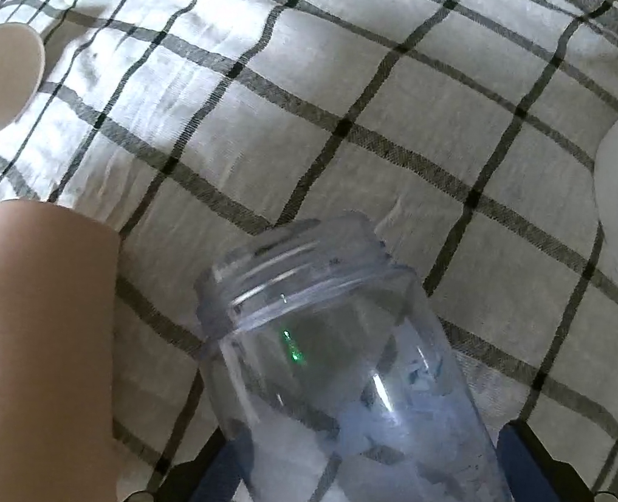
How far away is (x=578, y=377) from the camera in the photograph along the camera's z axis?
0.122 m

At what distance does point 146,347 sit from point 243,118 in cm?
10.3

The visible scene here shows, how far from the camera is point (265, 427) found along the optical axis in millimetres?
85

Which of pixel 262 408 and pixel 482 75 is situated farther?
pixel 482 75

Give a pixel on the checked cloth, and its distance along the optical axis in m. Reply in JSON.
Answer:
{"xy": [305, 89], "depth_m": 0.155}

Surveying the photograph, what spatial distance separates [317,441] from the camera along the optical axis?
8.0 cm

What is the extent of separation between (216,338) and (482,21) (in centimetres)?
19.8

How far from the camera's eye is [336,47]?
159 mm

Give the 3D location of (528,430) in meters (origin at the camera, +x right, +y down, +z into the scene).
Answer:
(0.062, 0.049, 0.083)

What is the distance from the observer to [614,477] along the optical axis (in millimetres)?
106

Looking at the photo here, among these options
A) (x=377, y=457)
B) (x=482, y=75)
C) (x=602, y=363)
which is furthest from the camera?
(x=482, y=75)

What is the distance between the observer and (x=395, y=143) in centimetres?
14.7

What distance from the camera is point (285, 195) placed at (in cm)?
14.6

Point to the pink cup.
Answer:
(37, 363)

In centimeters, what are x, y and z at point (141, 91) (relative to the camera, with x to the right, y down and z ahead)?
(-8.6, -8.3, 16.4)

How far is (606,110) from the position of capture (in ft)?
0.477

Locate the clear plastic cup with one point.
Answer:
(360, 442)

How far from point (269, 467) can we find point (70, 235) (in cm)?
9.3

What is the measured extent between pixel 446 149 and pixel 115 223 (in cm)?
14.4

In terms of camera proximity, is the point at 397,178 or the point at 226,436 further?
the point at 397,178
